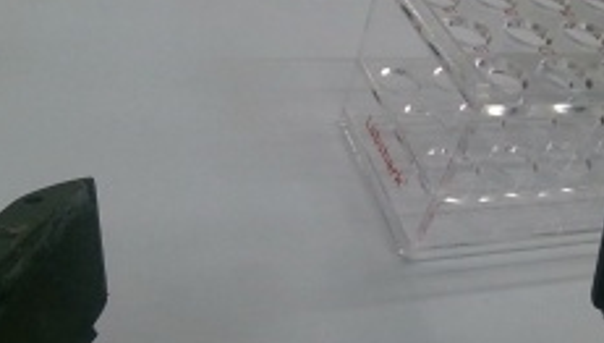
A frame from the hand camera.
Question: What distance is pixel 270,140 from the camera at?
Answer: About 24.3 cm

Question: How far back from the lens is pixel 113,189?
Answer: About 20.8 cm

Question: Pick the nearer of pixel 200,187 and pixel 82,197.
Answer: Pixel 82,197

